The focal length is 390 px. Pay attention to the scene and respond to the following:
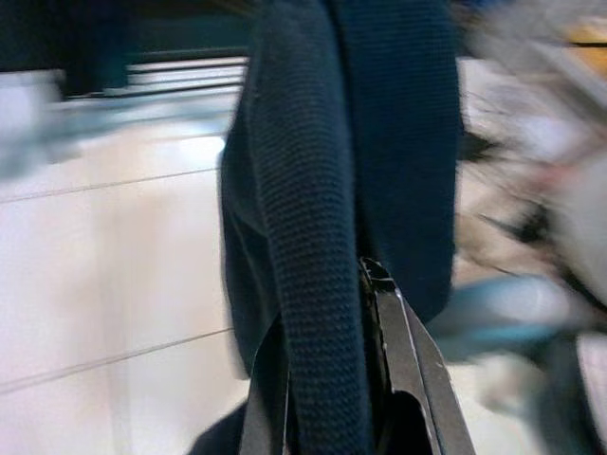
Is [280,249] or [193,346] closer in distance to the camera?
[280,249]

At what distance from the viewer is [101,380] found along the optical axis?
0.79m

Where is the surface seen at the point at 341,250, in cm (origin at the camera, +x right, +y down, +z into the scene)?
(0.6, 0.4, 6.8)

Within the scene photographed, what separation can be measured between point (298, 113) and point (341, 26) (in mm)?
34

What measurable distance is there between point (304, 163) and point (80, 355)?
0.93 meters

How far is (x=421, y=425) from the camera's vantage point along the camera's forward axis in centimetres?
6.0

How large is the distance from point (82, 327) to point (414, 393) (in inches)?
37.30

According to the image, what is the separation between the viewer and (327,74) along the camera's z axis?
8.0 cm

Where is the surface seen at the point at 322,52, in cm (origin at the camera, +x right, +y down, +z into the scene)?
(0.3, -3.7, 8.2)

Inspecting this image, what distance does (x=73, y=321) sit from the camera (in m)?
0.83

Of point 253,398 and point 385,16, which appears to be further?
point 385,16

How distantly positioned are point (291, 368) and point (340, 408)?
0.01 m

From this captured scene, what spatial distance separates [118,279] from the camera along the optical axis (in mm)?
894

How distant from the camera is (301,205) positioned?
0.07m

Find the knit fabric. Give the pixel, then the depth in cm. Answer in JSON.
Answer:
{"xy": [313, 237], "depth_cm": 6.7}

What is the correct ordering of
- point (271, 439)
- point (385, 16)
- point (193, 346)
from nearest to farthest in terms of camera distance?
point (271, 439), point (385, 16), point (193, 346)

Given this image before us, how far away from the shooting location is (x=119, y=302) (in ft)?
2.86

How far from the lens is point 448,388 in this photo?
66 mm
